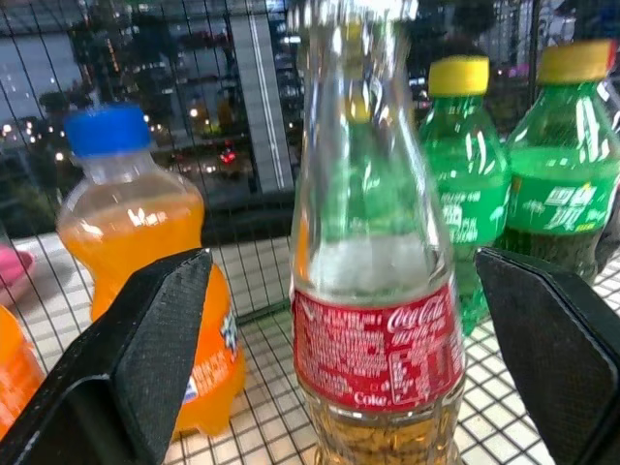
In this image, the depth of point (232,449) is roughly 19.1 centimetres.
Point (84,203) has a depth from the camera of 15.4 centimetres.
distance from point (212,415) to point (232,423) is roughly 1.9 centimetres
Taking point (456,327) as the reference, point (543,159) is farther away by 8.9 centimetres.
The camera sees point (212,415) at a depth of 19.1 centimetres.
distance from point (156,264) to point (456,327) is roughly 8.9 centimetres
Point (156,264) sits 8.5 centimetres from the camera.
